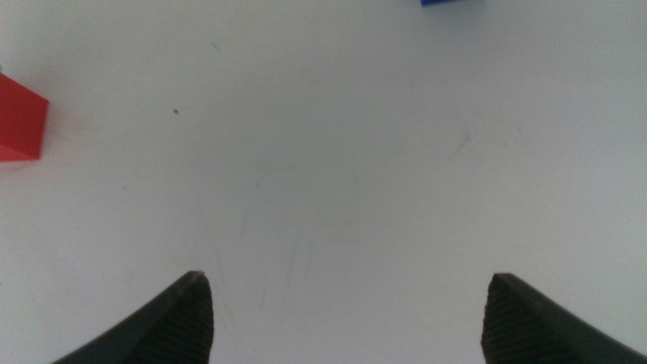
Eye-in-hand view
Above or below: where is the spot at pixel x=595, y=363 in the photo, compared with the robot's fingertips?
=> Below.
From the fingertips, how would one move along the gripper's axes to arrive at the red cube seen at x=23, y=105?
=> Left: 23.6 cm / up: 0.7 cm / forward: 24.6 cm.
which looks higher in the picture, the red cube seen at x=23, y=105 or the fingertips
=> The red cube seen at x=23, y=105.
